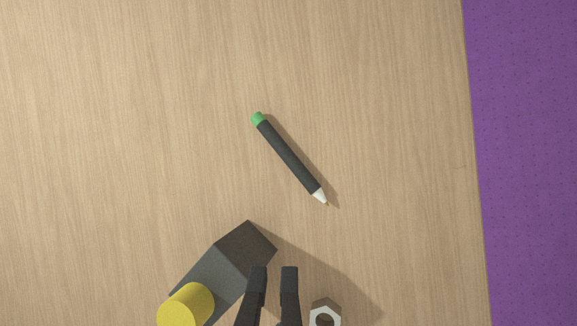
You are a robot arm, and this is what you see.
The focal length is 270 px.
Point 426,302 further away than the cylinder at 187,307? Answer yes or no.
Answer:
Yes
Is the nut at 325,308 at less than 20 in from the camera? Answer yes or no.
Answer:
Yes
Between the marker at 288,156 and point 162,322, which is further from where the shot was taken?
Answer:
The marker at 288,156, it's more distant.
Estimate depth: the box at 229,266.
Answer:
Maybe 235 mm.
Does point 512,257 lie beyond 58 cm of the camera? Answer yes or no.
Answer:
Yes
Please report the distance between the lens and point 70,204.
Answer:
About 379 mm from the camera.
